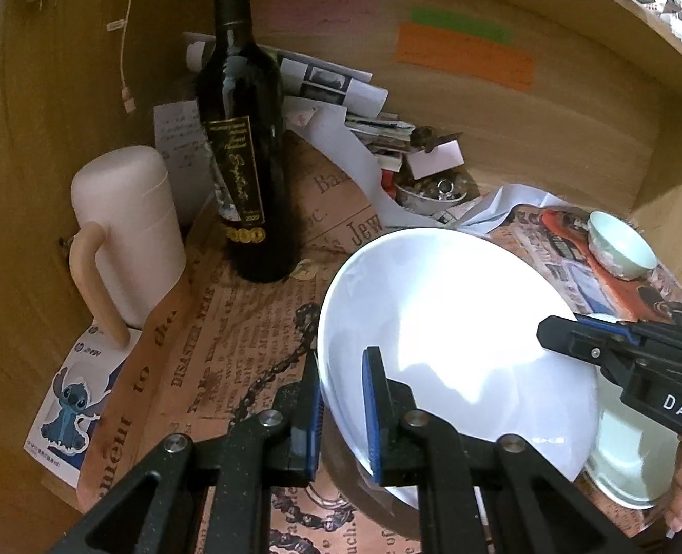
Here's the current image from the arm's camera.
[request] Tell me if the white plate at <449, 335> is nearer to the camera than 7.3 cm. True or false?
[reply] False.
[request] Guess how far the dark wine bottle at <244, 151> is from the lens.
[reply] It's about 0.217 m away.
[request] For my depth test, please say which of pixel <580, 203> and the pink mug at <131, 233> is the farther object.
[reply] Pixel <580, 203> is further.
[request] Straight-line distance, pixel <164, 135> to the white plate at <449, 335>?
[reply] My estimate is 0.295 m.
